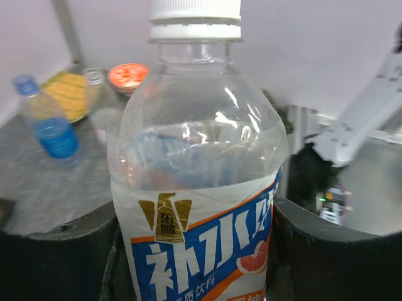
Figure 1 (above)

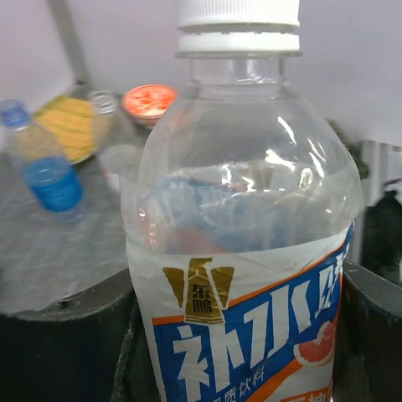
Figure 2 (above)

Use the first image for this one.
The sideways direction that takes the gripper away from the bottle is right.
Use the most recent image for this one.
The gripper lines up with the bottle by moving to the left.
